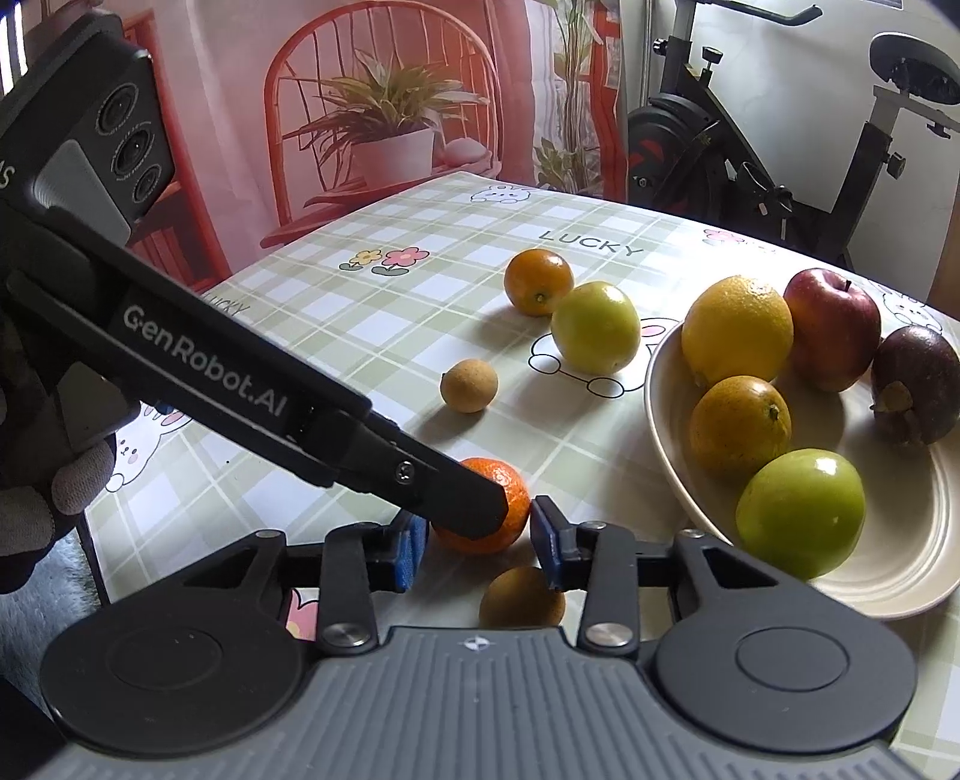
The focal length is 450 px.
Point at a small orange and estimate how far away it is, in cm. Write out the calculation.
Location: (538, 277)
Edges: (514, 307), (557, 254)
Span in pixels = √((557 − 514)² + (307 − 254)²) = 68 px
Actual span ≈ 4.1 cm
Distance from the camera = focal length × actual span / span in pixels = 450 × 4.1 / 68 = 27.1 cm
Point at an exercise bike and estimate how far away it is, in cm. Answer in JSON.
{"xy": [691, 164], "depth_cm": 91.6}
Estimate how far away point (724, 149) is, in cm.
83.6
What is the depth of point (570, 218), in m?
0.403
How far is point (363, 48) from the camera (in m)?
0.515
